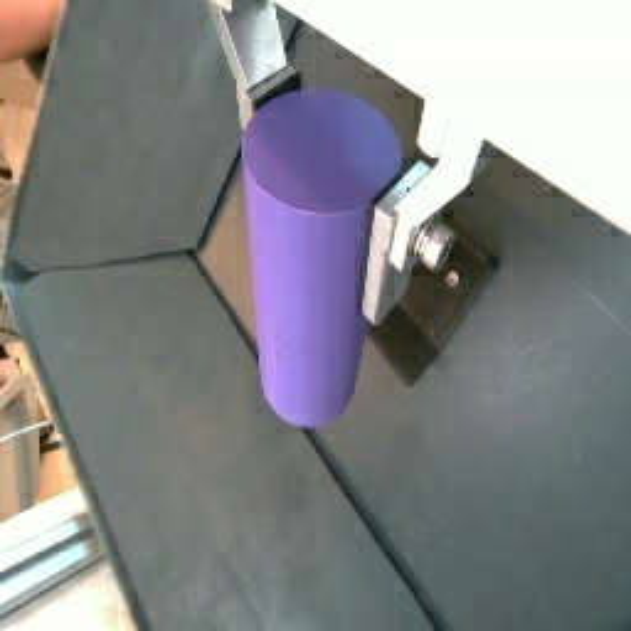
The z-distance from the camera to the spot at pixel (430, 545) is 36 centimeters.
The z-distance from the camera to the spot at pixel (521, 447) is 32 centimeters.
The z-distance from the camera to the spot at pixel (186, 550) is 37 centimeters.
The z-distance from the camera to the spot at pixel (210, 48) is 42 centimeters.
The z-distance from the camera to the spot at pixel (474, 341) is 34 centimeters.
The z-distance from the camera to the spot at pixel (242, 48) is 12 centimeters.
